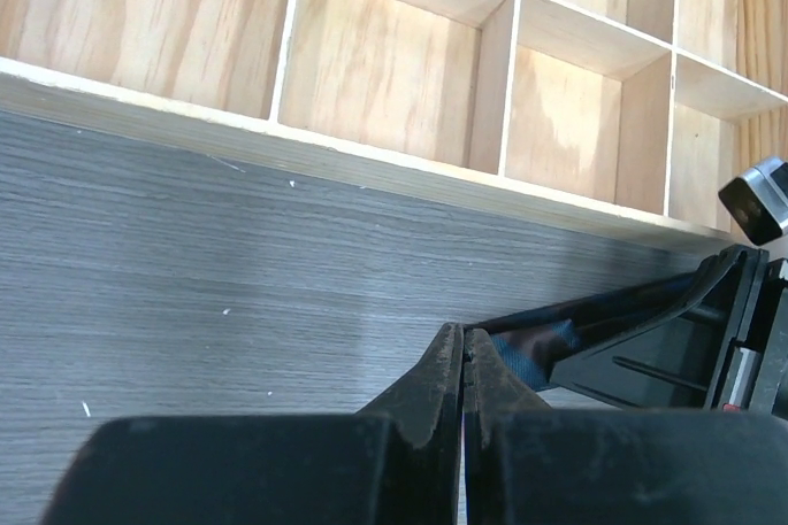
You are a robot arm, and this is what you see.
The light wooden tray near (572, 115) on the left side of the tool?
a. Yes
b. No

b. No

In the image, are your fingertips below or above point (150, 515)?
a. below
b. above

b. above

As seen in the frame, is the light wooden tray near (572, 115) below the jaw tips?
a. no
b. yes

a. no

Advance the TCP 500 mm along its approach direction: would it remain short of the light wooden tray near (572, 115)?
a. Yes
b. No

b. No

